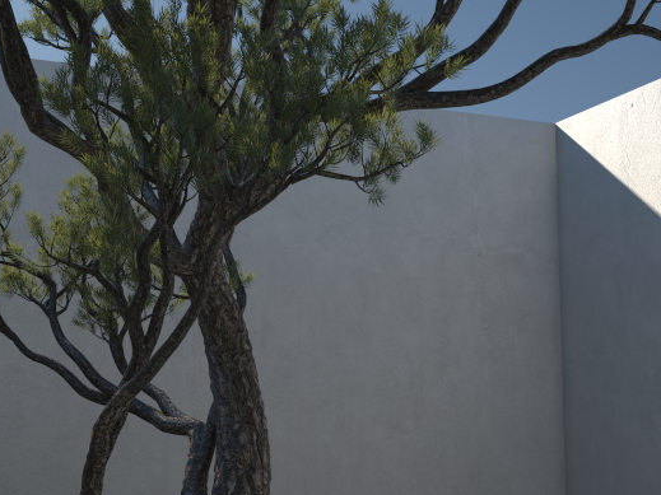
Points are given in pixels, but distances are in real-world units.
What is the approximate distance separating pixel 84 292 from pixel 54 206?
2.41 metres

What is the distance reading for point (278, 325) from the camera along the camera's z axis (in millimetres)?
5991

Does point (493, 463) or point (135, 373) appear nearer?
point (135, 373)

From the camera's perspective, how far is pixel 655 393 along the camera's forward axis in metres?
5.97

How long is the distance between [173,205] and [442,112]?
453 centimetres

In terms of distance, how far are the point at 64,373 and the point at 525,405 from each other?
156 inches

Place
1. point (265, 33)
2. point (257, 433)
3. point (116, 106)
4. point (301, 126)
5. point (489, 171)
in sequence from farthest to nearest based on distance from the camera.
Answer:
point (489, 171) > point (116, 106) > point (257, 433) > point (265, 33) > point (301, 126)

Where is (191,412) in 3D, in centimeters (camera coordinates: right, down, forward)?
(-71, 84, 571)

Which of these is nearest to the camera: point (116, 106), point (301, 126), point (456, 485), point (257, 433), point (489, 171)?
point (301, 126)

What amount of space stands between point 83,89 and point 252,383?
3.21 ft

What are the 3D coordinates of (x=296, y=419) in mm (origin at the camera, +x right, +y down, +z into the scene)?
(-184, 915, 5947)

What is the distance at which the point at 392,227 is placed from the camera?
20.9 ft

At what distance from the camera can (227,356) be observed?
9.20 feet

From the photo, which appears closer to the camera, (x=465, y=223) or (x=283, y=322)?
(x=283, y=322)

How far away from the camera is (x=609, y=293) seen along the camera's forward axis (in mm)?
6376

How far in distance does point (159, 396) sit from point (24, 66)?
3.59 ft

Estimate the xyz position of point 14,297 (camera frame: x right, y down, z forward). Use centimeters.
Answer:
(-152, 24, 544)

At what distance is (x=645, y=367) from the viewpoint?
19.9 feet

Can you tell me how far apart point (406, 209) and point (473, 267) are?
0.53m

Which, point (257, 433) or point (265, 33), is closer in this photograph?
point (265, 33)

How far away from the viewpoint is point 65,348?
3.11 meters

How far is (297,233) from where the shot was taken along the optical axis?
241 inches

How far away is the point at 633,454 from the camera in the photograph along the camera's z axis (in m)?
6.08
